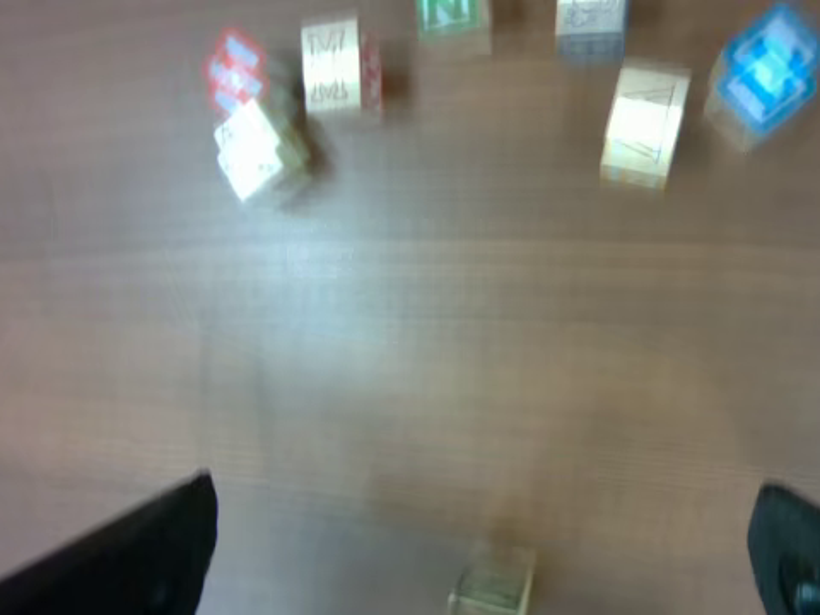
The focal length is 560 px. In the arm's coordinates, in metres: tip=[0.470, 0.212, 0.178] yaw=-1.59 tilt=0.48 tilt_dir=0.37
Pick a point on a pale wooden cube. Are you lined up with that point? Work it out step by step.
Pale wooden cube: pixel (650, 94)
Where the gripper would land: (558, 381)
Offset right in the picture ≈ 0.042 m
Offset up in the picture ≈ 0.129 m
Picture right, in the arm's axes = (cos(yaw), sin(yaw)) = (cos(-1.59), sin(-1.59)) = (-0.019, -1.000)
Picture up, in the arm's axes = (-sin(yaw), cos(yaw)) = (1.000, -0.019)
Move = offset right × picture right + offset up × picture up = 0.042 × (-0.019, -1.000) + 0.129 × (1.000, -0.019) = (0.128, -0.044) m
New position = tip + move = (0.470, 0.212) + (0.128, -0.044) = (0.598, 0.168) m
Length of the move = √(0.128² + (-0.044)²) = 0.135 m
Lined up (within 0.02 m)? 0.135 ≥ 0.02, so no
